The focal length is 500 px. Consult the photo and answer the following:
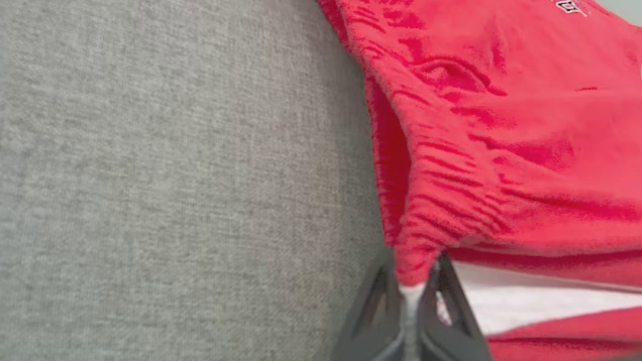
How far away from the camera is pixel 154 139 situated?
0.130 meters

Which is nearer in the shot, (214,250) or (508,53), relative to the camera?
(214,250)

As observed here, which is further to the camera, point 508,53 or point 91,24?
point 508,53

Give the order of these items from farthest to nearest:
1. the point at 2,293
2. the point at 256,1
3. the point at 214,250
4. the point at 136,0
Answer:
the point at 256,1, the point at 136,0, the point at 214,250, the point at 2,293

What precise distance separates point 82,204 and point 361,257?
2.70 inches

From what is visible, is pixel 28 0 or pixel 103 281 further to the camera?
pixel 28 0

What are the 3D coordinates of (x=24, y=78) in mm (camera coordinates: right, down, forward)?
(-67, -23, 125)

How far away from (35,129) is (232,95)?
0.049 meters

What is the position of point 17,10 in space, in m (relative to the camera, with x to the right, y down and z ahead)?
(-0.072, -0.041, 0.134)

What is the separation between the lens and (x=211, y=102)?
0.470ft

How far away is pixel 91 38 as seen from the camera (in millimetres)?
138

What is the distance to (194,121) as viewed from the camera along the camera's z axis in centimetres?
13.8

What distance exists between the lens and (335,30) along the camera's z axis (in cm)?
18.4

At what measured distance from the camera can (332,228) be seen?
138 millimetres

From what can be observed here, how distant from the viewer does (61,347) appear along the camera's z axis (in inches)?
3.90

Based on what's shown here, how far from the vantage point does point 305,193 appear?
0.460 feet

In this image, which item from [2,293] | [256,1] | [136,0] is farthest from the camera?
[256,1]

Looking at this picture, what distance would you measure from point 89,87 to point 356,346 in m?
0.095

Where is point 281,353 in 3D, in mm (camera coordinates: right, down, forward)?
(-9, 41, 115)

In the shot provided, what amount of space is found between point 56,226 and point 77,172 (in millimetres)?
14

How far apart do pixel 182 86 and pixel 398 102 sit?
0.058 meters

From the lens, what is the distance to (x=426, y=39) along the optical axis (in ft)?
0.553
